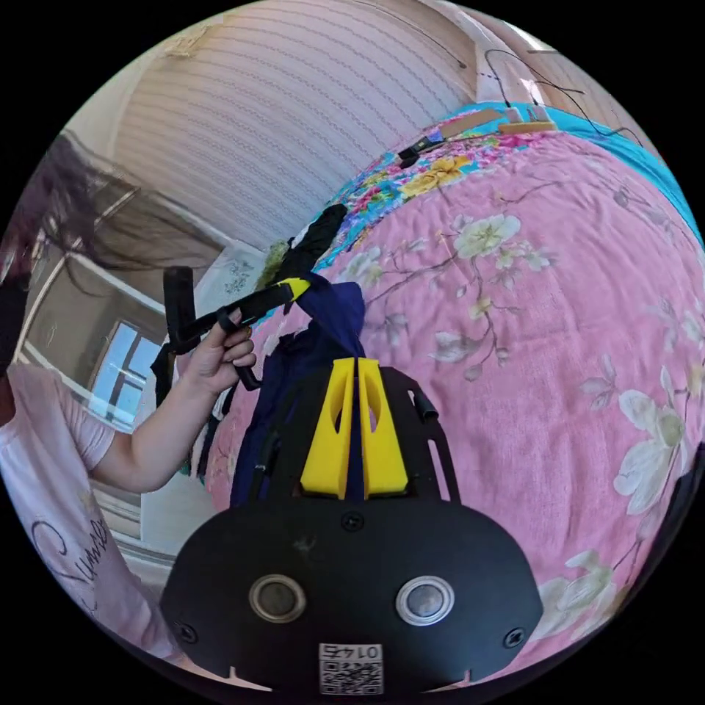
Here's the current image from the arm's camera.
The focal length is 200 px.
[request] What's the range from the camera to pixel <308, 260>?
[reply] Approximately 78.3 cm
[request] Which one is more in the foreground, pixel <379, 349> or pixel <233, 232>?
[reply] Pixel <379, 349>
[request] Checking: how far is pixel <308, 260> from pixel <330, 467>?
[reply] Approximately 86.7 cm
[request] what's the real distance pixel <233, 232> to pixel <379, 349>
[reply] Approximately 224.0 cm
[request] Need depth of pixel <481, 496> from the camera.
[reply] Approximately 12.6 cm
